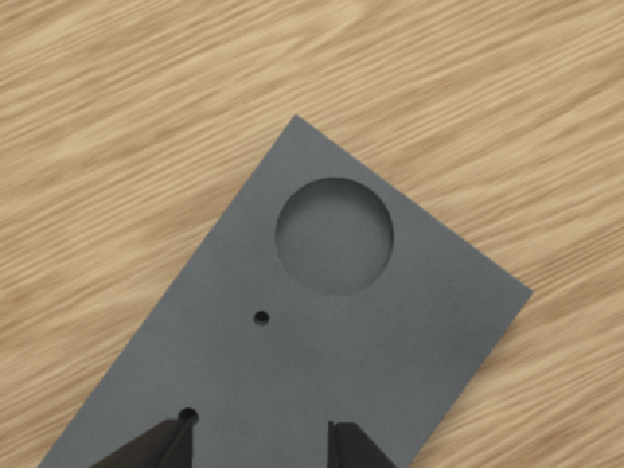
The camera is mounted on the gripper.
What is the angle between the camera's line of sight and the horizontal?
87 deg

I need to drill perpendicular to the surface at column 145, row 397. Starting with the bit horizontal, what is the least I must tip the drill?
90 deg

